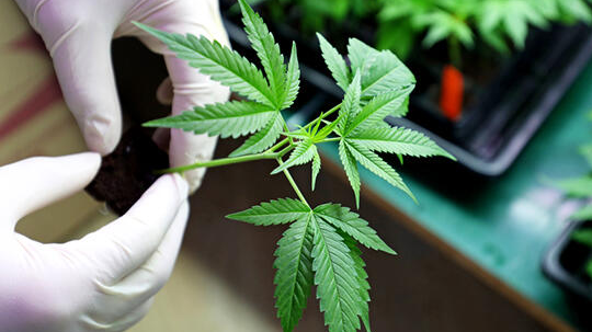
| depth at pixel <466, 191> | 58.9 cm |
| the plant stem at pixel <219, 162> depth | 37.3 cm |
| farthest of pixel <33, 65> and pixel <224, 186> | pixel <224, 186> |
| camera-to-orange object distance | 57.7 cm |
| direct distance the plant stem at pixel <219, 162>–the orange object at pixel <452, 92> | 25.2 cm |
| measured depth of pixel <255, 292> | 60.8 cm |
